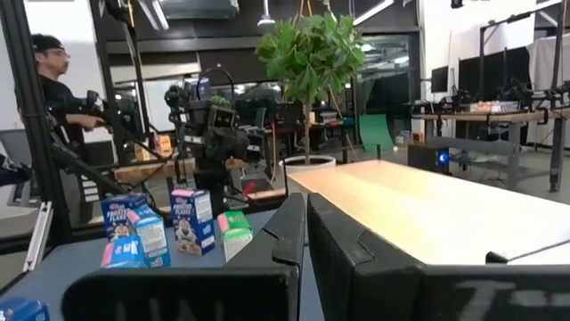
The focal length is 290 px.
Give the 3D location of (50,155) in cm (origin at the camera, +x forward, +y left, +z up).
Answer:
(66.9, 54.1, 0.9)

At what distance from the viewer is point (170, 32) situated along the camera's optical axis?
436.6 cm

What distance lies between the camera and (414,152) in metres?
3.68

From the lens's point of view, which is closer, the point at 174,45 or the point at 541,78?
the point at 541,78

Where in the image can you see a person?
[53,81]

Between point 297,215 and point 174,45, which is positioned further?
point 174,45

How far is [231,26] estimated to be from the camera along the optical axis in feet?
14.63

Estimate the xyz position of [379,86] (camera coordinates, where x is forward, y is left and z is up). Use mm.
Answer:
(4834, -1614, 1224)

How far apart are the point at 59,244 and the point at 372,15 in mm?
5115

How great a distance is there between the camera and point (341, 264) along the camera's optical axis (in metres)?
0.06

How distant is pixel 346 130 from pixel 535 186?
106.02 inches

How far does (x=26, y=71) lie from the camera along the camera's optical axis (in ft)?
2.10

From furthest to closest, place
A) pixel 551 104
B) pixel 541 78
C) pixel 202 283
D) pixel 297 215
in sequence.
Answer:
pixel 541 78, pixel 551 104, pixel 297 215, pixel 202 283

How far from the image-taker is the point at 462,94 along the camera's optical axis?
3502 millimetres

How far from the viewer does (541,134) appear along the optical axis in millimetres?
3502

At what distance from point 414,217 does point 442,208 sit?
38 millimetres

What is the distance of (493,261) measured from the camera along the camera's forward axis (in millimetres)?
149

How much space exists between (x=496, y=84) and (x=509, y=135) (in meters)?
1.02
